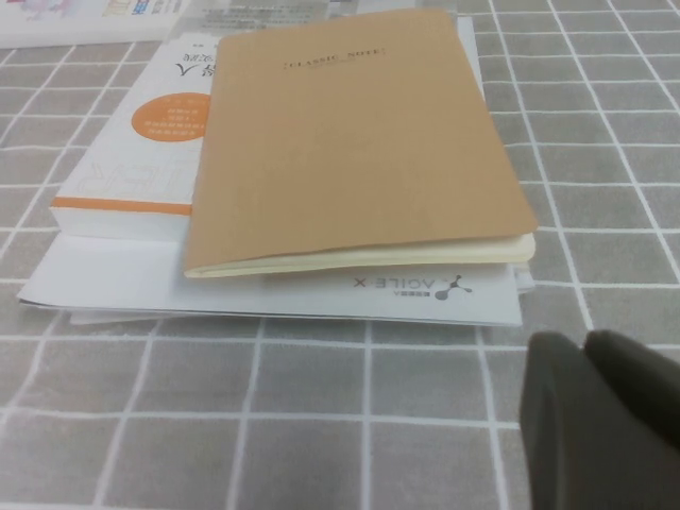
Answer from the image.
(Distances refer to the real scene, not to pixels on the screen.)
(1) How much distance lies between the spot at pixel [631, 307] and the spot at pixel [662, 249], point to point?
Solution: 0.046m
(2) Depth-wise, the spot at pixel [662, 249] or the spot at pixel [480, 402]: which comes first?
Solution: The spot at pixel [480, 402] is closest.
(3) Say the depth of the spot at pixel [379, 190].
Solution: It's roughly 0.278m from the lens.
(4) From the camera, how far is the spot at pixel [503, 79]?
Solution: Roughly 0.449m from the viewpoint.
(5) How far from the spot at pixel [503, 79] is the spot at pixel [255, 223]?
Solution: Best guess: 0.260m.
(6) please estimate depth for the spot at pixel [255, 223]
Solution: The spot at pixel [255, 223] sits about 0.269m away.
